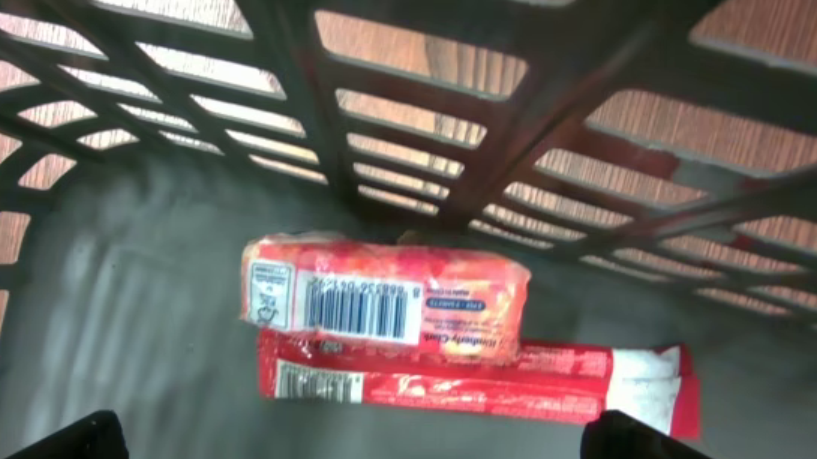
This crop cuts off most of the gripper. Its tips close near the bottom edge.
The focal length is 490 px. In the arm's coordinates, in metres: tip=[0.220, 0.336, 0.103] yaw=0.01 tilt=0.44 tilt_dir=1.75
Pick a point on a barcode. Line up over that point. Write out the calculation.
Barcode: pixel (303, 383)
Going straight down, the gripper lands at: (376, 358)
Offset right in the picture ≈ -0.026 m
Offset up in the picture ≈ -0.011 m
Picture right, in the arm's axes = (cos(yaw), sin(yaw)) = (cos(0.01), sin(0.01)) = (1.000, 0.010)
Picture up, in the arm's axes = (-sin(yaw), cos(yaw)) = (-0.010, 1.000)
Move = offset right · picture right + offset up · picture up = -0.026 · (1.000, 0.010) + (-0.011) · (-0.010, 1.000) = (-0.026, -0.011) m
Target = tip + move = (0.220, 0.336) + (-0.026, -0.011) = (0.194, 0.325) m
Distance to move = √((-0.026)² + (-0.011)²) = 0.028 m
Lined up already (within 0.02 m)? 0.028 ≥ 0.02, so no
